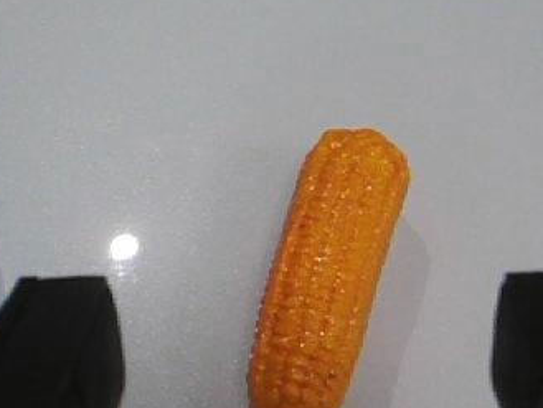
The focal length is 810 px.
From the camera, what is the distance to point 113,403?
0.367 feet

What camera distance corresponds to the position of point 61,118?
15.87 inches

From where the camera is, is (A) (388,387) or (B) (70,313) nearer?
(B) (70,313)

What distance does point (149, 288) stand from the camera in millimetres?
352

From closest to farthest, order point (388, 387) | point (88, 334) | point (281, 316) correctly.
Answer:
point (88, 334) → point (281, 316) → point (388, 387)

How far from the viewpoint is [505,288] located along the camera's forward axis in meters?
0.111

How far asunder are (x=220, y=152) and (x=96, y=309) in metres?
0.289

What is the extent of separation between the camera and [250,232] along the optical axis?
36.7 centimetres

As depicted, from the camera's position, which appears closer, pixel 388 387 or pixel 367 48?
pixel 388 387

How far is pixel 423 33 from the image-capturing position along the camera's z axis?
0.436 meters

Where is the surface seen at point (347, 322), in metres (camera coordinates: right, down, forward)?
(0.028, 0.043, 0.306)

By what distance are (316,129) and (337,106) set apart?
1.9cm

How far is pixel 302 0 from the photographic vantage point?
1.479 ft

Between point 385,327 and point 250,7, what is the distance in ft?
0.658

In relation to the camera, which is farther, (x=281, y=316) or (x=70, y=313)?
(x=281, y=316)

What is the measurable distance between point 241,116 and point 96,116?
0.236 feet

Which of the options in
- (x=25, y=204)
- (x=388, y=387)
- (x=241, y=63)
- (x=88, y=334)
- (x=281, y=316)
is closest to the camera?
(x=88, y=334)

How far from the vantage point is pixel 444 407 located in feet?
1.064

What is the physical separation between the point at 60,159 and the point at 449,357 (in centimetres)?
19.8

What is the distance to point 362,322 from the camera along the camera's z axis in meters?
0.315

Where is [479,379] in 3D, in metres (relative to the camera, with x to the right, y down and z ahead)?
(0.082, 0.068, 0.330)

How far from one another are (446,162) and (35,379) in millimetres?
318

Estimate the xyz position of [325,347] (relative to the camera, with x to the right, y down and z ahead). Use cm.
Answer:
(2.0, 5.1, 29.8)
